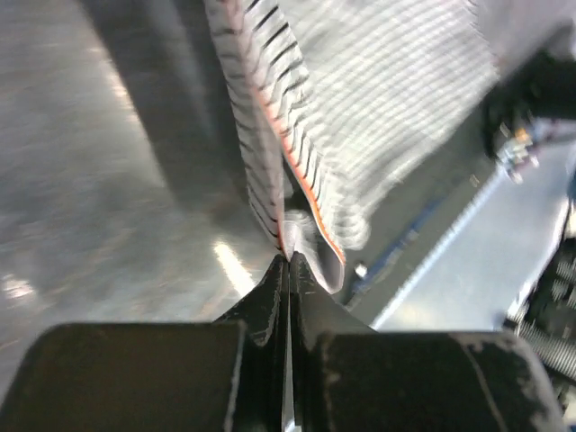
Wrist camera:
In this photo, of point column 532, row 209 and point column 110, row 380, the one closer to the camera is point column 110, row 380.
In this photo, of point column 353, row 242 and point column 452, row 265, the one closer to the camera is point column 353, row 242.
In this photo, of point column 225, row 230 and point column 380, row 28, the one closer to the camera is point column 225, row 230.
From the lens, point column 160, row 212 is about 14.2 cm away.
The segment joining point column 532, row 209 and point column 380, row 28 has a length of 48.7 cm.
